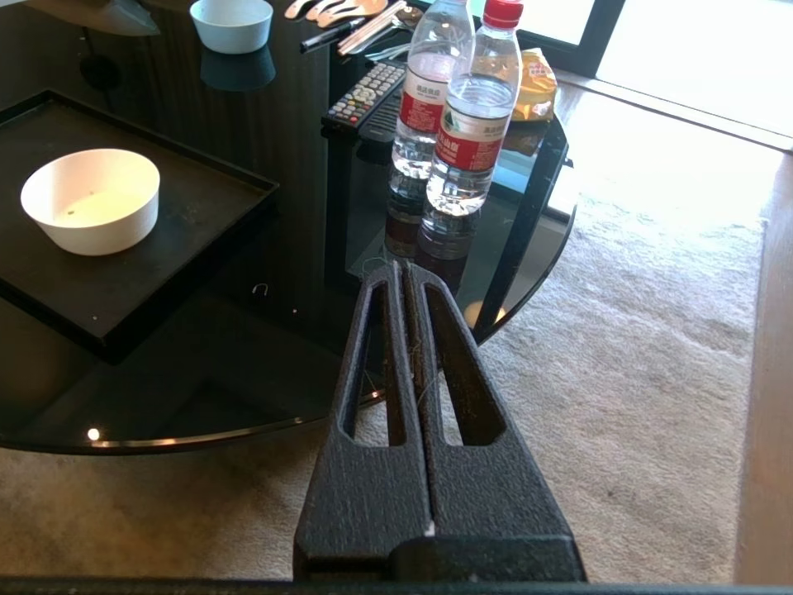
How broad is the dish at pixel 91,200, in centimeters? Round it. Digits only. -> 12
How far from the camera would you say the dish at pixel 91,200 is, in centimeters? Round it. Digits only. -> 53
